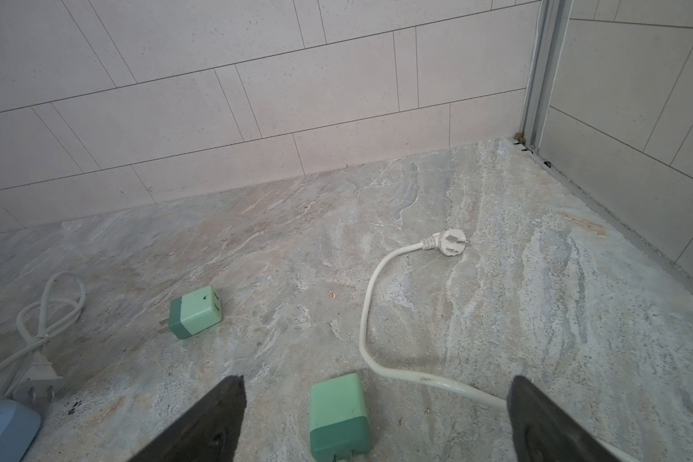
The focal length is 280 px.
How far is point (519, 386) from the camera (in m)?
0.086
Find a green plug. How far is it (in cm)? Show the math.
Pixel: (195, 310)
Opposite edges: (184, 295), (202, 330)
Span in the image = √((202 − 184)² + (330 − 295)²) = 39 px
True span ≈ 4.4 cm
Distance from the camera = focal length × true span ÷ span in the image = 280 × 4.4 ÷ 39 = 31.6 cm
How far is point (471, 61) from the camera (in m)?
0.489
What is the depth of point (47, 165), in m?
0.542
